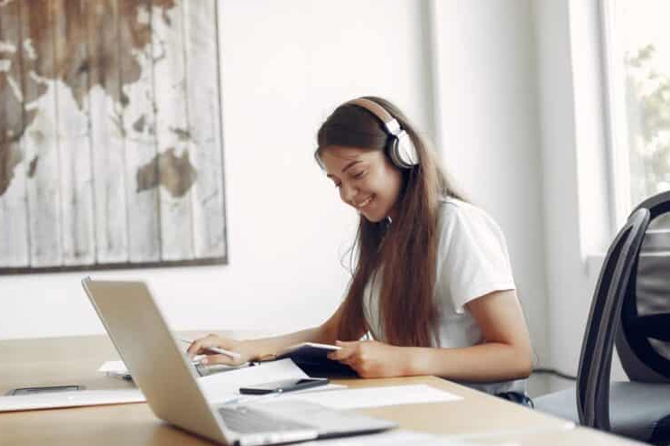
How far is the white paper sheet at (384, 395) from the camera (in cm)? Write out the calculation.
Opposite edges: (289, 399), (454, 393)
Actual span across the view ≈ 22.4 cm
Span in pixels = √((454 − 289)² + (399 − 393)²) = 165 px
Focal length ≈ 990 px
Depth = focal length × actual span / span in pixels = 990 × 22.4 / 165 = 134.4 cm
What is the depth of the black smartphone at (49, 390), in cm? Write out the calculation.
Opposite edges: (6, 393), (83, 387)
Actual span across the view ≈ 12.9 cm
Span in pixels = √((83 − 6)² + (393 − 387)²) = 77 px
Depth = focal length × actual span / span in pixels = 990 × 12.9 / 77 = 165.9 cm
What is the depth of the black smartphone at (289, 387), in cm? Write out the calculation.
Opposite edges: (238, 393), (329, 380)
Actual span across the view ≈ 13.3 cm
Span in pixels = √((329 − 238)² + (393 − 380)²) = 92 px
Depth = focal length × actual span / span in pixels = 990 × 13.3 / 92 = 143.1 cm
